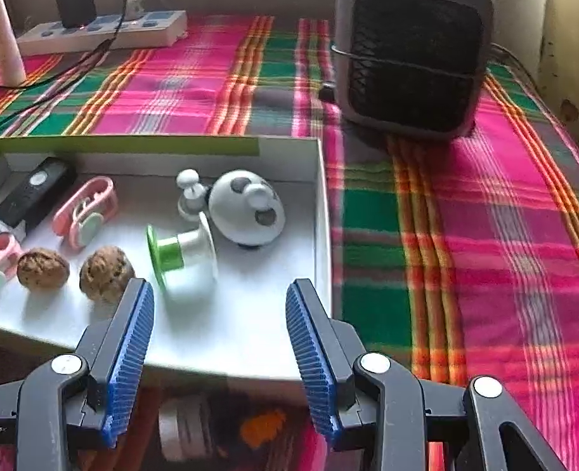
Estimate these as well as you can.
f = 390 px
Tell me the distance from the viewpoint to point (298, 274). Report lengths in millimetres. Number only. 206
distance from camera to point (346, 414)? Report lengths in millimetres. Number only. 76
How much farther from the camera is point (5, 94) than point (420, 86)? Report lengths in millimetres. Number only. 85
